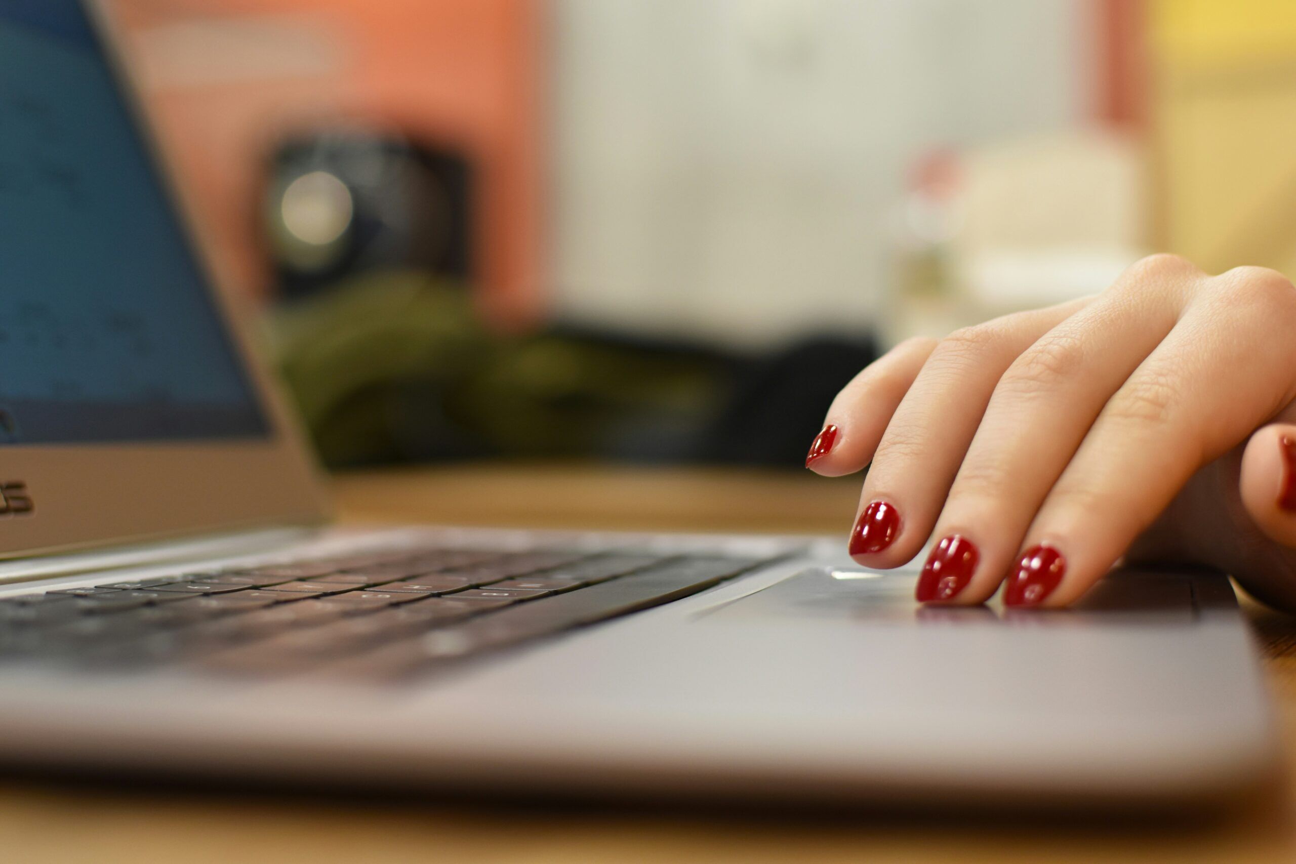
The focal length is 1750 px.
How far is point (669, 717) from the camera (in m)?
0.196
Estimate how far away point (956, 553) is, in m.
0.273
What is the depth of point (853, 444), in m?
0.307
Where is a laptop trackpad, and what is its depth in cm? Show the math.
Pixel: (902, 606)
Endpoints: (712, 614), (1229, 599)
Apparent size = sqrt((1229 - 712)^2 + (614 - 599)^2) = 517 px
True size ≈ 8.2 cm
Distance = focal length * true size / apparent size = 1750 * 8.2 / 517 = 27.8 cm
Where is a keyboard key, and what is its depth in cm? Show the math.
Pixel: (540, 617)
Endpoints: (334, 671), (755, 562)
Apparent size = sqrt((755 - 334)^2 + (671 - 562)^2) = 435 px
True size ≈ 6.2 cm
Distance = focal length * true size / apparent size = 1750 * 6.2 / 435 = 24.9 cm
